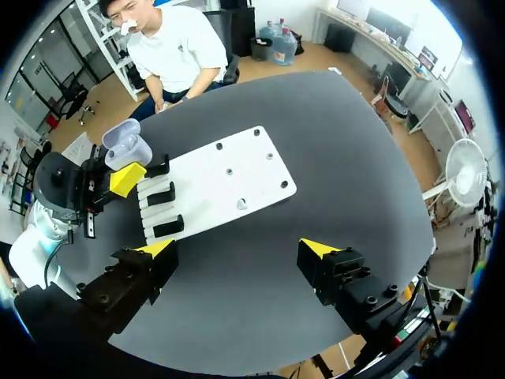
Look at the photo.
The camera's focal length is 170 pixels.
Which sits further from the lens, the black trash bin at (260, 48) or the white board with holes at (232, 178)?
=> the black trash bin
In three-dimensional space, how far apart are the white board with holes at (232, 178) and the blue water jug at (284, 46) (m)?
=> 1.865 meters
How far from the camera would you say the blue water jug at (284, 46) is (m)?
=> 1.318 meters
